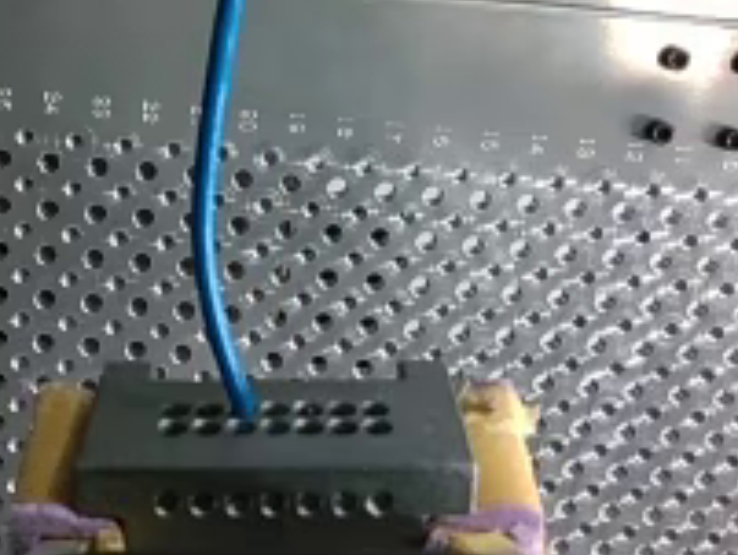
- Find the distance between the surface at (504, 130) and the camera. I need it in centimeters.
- About 45.8 cm.
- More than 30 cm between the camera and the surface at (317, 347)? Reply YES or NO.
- YES.
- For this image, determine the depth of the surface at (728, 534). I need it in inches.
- About 20.9 in.
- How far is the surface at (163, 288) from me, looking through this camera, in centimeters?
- About 46.8 cm.
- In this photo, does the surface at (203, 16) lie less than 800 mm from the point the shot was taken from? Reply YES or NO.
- YES.
